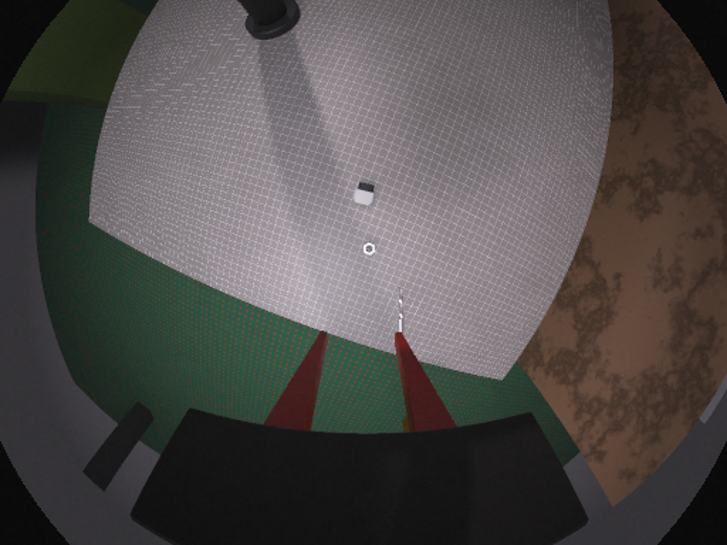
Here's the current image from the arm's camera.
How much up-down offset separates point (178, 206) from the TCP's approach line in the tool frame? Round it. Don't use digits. Up by seven centimetres.
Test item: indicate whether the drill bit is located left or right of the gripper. Right.
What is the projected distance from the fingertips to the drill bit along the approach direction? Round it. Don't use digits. Twenty-two centimetres.
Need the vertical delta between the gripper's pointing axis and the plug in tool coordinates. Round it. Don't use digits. Up by seven centimetres.
